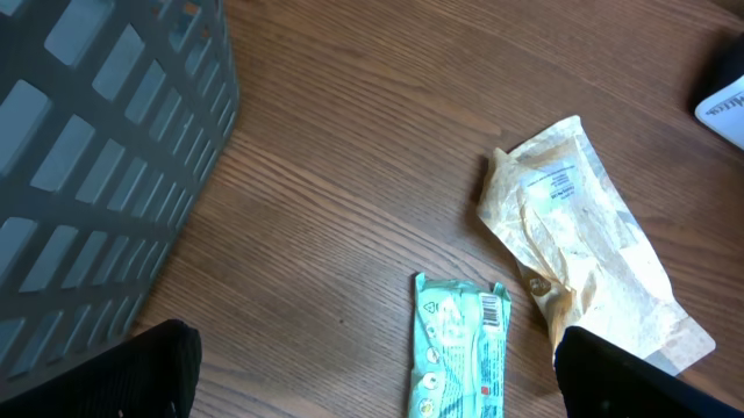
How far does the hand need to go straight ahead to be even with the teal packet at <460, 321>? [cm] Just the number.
15.6

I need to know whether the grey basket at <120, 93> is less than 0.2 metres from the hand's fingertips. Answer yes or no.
Yes

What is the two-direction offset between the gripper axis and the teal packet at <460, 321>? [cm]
6.9 right and 13.5 down

